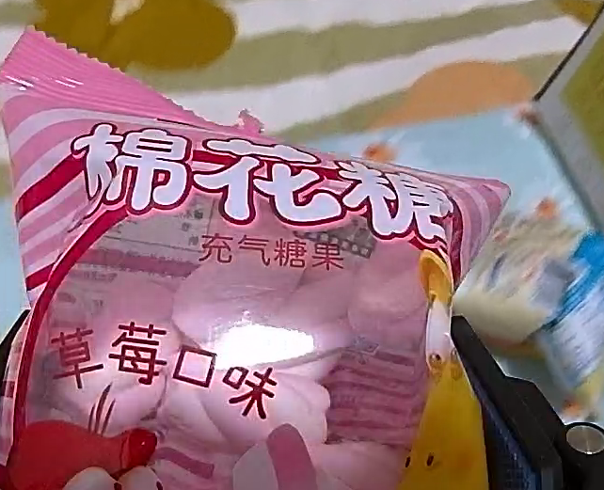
Hey, which is nearer the camera, point (38, 328) or point (472, 109)?
A. point (38, 328)
B. point (472, 109)
A
From the viewpoint of this shot, is point (107, 283) under 100 mm away?
A. Yes
B. No
A
Please tell me the depth of point (127, 194) as seen from the camera.
A. 31 mm
B. 141 mm
C. 85 mm
D. 52 mm
C
